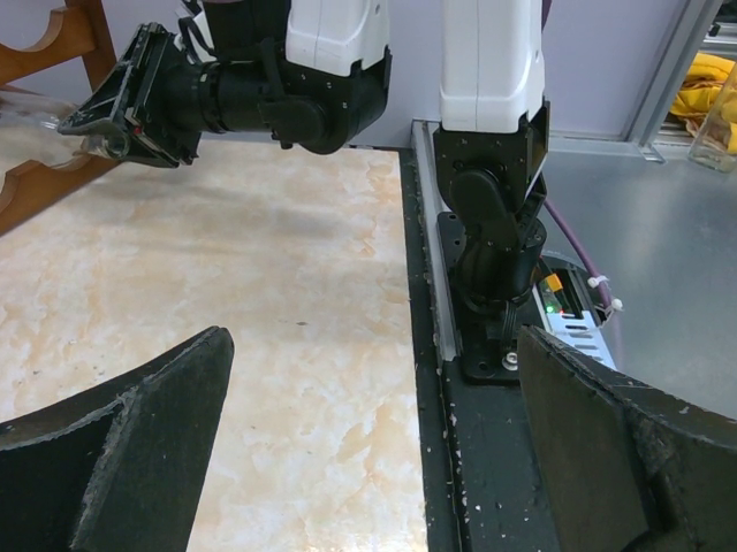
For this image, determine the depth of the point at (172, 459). 0.107 meters
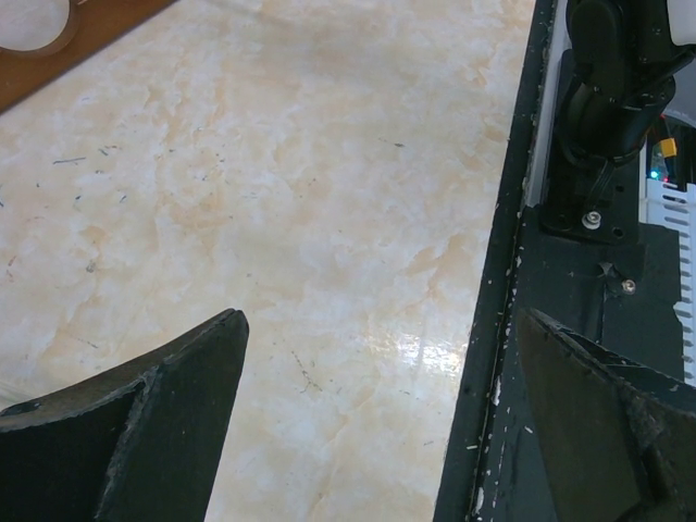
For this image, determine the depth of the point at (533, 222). 0.340 meters
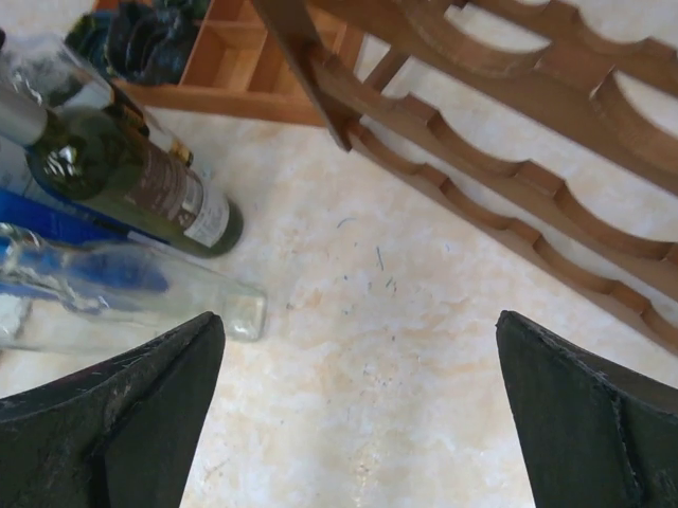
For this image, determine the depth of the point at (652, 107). 0.413 meters
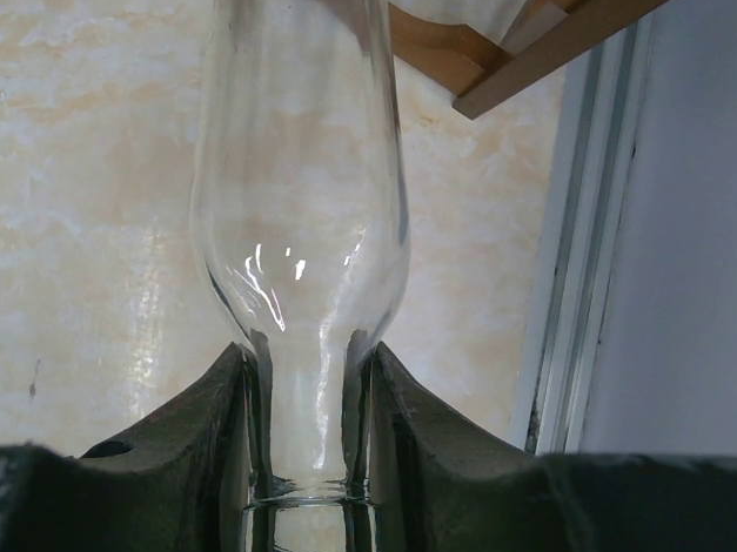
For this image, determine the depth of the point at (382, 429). 0.110 meters
